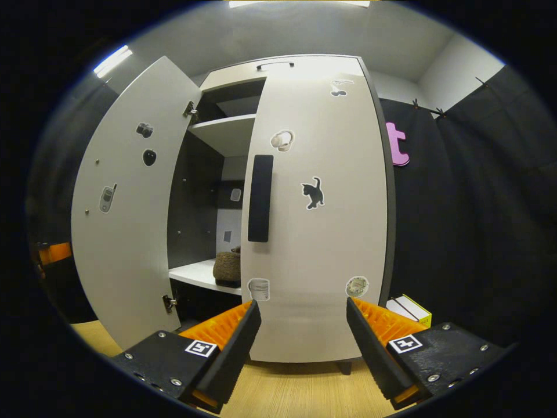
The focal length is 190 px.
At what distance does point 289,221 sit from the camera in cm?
30.6

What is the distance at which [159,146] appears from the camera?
0.363 m

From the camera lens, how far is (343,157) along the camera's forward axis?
0.310 meters

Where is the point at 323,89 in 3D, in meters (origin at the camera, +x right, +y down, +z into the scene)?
(0.098, -0.330, 0.351)

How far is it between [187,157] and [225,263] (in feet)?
1.234

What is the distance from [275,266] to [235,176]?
0.523 meters

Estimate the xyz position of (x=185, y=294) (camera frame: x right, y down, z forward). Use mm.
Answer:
(-292, 288, 458)

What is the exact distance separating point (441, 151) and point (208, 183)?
1168 millimetres

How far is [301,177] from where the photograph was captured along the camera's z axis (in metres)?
0.315

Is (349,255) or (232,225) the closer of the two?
(349,255)

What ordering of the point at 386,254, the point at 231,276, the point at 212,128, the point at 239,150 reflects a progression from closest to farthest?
the point at 386,254, the point at 231,276, the point at 212,128, the point at 239,150

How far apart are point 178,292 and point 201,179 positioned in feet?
1.367

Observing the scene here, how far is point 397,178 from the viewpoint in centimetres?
73.2

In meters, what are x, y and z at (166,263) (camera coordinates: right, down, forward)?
(-0.296, 0.155, 0.400)

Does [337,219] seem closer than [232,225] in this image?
Yes

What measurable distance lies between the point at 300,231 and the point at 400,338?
0.810ft

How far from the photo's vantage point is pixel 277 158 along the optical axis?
330 mm

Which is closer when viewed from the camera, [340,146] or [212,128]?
[340,146]

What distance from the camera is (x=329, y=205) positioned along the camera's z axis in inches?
11.82

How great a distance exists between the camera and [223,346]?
0.075 metres

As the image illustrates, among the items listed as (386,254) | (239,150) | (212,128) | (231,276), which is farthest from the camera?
(239,150)

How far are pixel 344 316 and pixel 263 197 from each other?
0.913 feet

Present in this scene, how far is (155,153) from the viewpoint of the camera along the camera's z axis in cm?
35.4
